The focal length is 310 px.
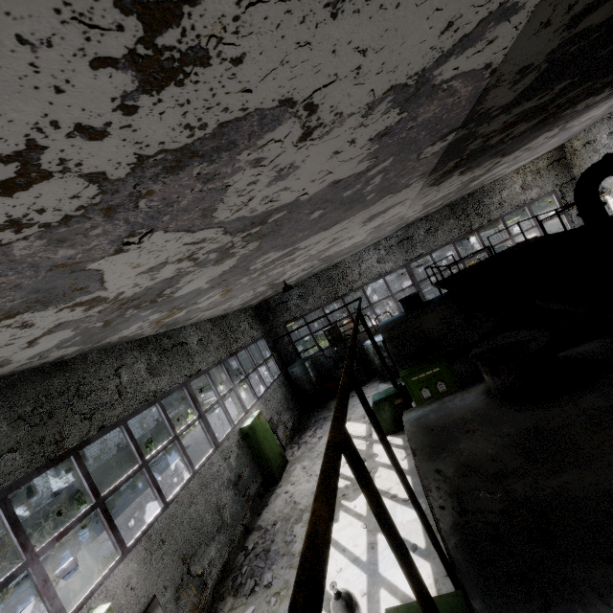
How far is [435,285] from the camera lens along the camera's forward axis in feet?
38.6

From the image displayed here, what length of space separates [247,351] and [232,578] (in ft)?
29.0

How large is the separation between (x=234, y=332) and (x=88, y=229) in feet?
41.3

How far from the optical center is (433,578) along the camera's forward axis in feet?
18.5

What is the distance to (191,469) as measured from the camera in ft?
28.9

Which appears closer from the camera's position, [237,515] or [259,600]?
[259,600]

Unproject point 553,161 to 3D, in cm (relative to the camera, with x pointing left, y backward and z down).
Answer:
(-1232, -1531, -725)

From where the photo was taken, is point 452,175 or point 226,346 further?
point 226,346

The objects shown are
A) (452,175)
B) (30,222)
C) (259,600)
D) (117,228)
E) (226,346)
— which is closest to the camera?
(30,222)

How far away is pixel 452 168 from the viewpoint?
7465 mm

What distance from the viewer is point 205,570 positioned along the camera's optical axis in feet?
25.3

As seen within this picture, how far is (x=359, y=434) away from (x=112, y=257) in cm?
1134

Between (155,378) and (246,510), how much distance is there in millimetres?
5260

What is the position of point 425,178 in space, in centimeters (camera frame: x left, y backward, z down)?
(-277, -712, -297)

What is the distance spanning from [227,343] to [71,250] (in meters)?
11.4

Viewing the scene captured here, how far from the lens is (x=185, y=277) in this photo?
5.28 metres

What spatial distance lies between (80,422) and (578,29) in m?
10.2

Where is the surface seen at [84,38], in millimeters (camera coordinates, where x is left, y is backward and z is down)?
(896, -1238, -1082)

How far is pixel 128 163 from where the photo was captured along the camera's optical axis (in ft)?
6.64

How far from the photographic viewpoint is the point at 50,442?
5.95 m

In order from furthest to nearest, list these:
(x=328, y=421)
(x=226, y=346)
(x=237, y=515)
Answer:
(x=328, y=421), (x=226, y=346), (x=237, y=515)

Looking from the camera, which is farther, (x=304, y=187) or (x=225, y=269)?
(x=225, y=269)

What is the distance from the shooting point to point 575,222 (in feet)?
50.5
